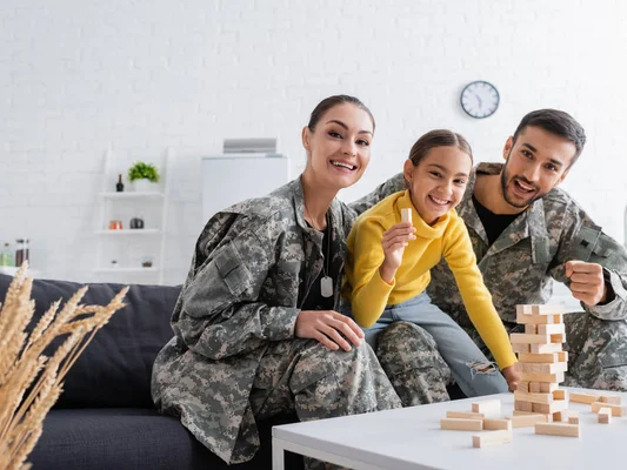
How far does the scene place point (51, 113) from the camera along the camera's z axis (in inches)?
248

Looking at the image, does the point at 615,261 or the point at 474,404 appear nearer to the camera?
the point at 474,404

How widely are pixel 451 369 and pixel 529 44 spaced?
15.0 feet

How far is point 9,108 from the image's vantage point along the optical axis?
6.32 metres

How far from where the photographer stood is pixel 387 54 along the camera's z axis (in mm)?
6132

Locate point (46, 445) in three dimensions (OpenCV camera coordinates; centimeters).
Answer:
(-56, 44, 158)

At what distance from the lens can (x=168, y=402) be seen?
182 cm

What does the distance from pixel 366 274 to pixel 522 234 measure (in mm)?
684

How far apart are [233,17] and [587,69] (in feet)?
9.53

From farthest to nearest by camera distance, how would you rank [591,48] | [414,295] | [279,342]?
[591,48] → [414,295] → [279,342]

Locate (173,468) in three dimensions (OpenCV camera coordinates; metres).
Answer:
(-0.31, 0.52, 1.70)

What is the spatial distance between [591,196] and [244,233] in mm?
4639

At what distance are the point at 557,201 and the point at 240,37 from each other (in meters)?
4.24

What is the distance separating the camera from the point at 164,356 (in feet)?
6.55

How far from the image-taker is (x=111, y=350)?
7.04 feet

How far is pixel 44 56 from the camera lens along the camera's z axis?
633 cm

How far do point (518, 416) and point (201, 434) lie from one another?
0.74 meters

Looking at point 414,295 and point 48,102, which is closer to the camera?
point 414,295

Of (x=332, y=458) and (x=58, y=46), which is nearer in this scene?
(x=332, y=458)

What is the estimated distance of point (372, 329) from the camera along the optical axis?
2.19 m

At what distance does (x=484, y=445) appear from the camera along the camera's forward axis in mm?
1188

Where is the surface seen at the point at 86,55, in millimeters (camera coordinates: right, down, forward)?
(-1890, -1493, 6310)

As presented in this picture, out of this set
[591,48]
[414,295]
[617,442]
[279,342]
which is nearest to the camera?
[617,442]
